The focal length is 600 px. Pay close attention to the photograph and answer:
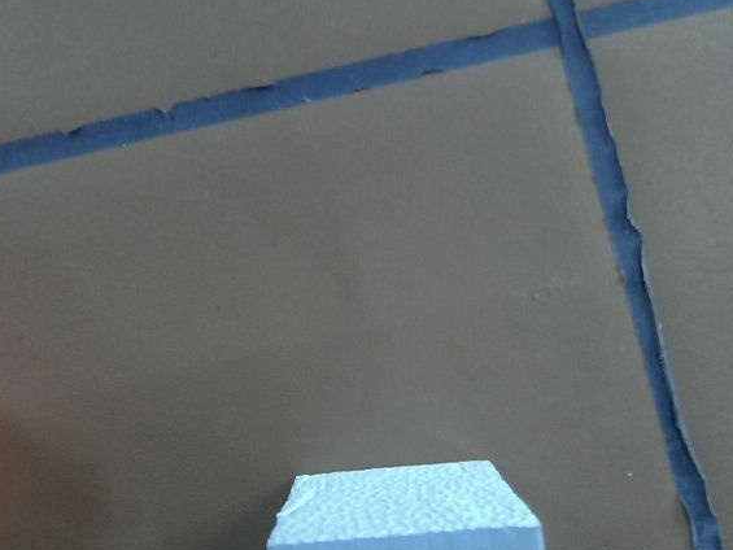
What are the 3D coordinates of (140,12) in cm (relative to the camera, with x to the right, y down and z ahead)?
(-7.4, -8.6, 19.8)

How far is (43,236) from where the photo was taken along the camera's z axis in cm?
19.3

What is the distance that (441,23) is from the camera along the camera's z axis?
0.647ft

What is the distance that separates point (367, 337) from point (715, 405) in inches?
4.34

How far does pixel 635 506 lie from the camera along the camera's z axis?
186mm

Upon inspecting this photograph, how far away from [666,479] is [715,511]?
1.8 cm

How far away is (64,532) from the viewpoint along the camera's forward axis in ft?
0.61

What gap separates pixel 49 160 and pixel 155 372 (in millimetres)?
77

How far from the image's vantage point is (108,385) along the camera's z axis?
7.47 inches

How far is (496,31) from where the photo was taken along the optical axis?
0.646 ft

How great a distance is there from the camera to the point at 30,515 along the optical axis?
18.7 centimetres

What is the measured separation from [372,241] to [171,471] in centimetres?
9.6

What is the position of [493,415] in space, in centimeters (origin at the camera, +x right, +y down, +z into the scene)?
(4.0, 4.4, 18.8)

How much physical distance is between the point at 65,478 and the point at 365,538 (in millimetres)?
111

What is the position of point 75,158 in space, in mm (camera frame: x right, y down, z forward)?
(-94, -38, 195)

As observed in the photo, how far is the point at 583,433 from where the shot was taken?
0.19 meters

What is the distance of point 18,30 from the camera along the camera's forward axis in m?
0.20

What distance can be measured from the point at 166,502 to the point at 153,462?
0.01 meters
